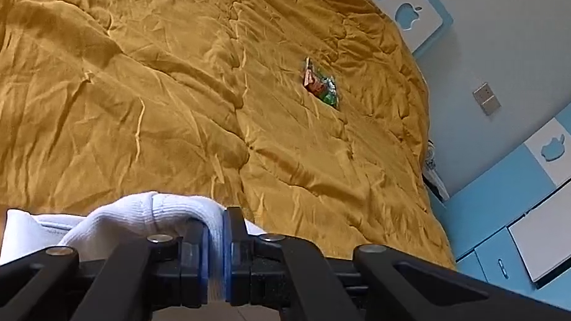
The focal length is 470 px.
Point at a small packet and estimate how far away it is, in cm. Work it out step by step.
Location: (318, 83)
Edge pixels: (304, 70), (337, 99)
Apparent size = sqrt((337 - 304)^2 + (99 - 70)^2) = 44 px
Physical size: about 10.2 cm
Distance = focal length * physical size / apparent size = 470 * 10.2 / 44 = 109.0 cm
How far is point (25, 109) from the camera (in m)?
0.299
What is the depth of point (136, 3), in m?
0.587
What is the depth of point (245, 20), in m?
0.987
